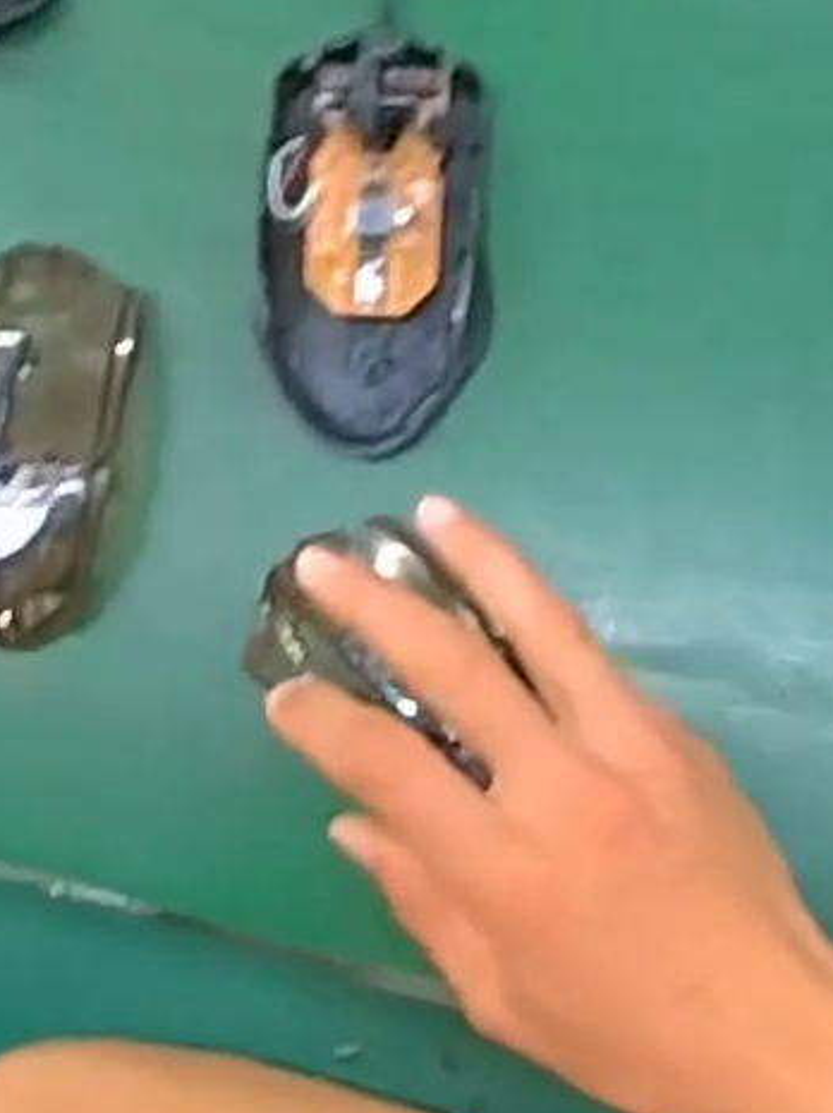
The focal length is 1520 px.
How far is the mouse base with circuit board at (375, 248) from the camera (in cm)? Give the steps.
Edge pixels: (377, 37), (377, 459)
True size ≈ 11.6 cm
Size in pixels = 459 − 37 = 422 px
Depth = focal length × true size ÷ size in pixels = 1520 × 11.6 ÷ 422 = 41.8 cm
